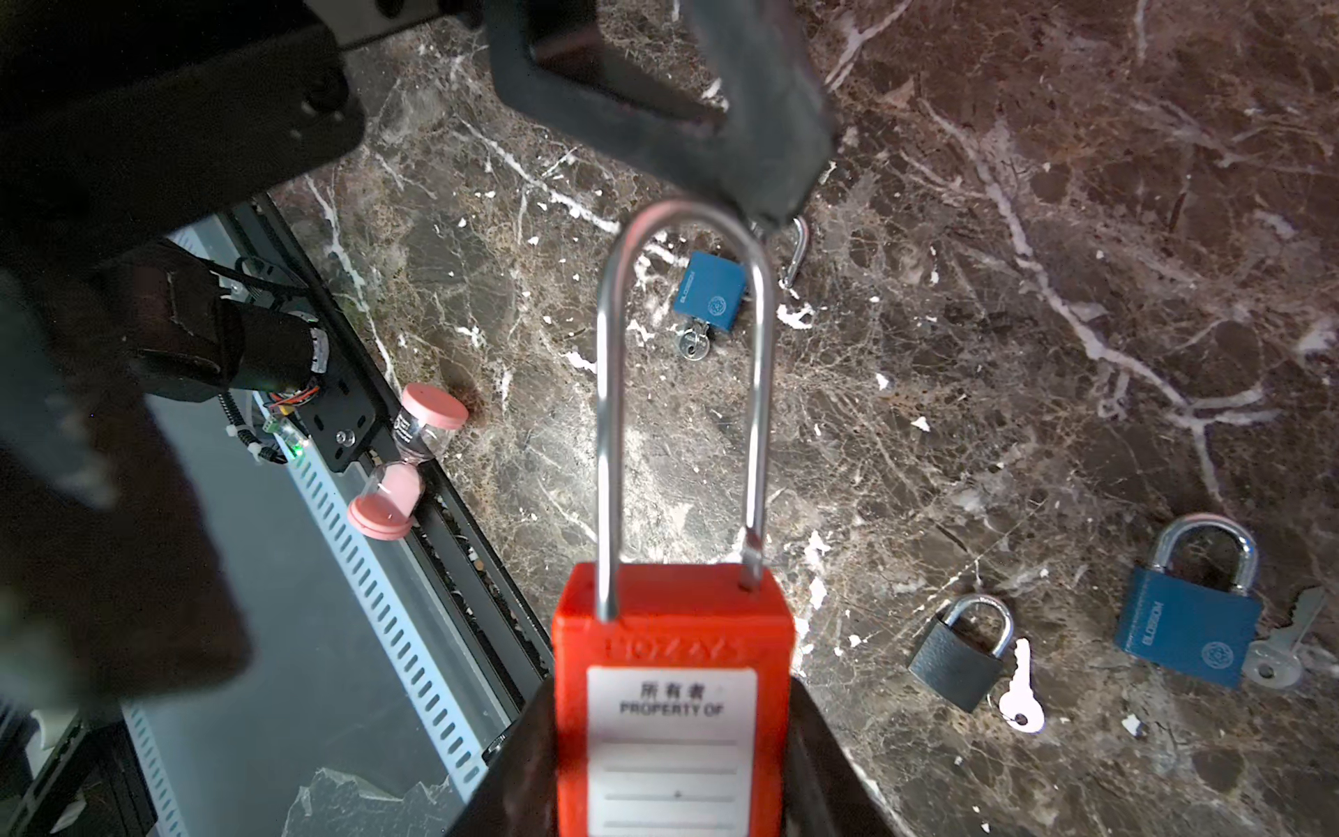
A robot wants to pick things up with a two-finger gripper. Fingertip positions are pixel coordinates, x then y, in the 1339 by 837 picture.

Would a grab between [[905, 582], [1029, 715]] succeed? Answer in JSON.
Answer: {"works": true}

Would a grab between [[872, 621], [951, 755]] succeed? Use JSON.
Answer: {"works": false, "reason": "slips"}

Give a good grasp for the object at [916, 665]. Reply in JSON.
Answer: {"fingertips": [[893, 601], [1031, 711]]}

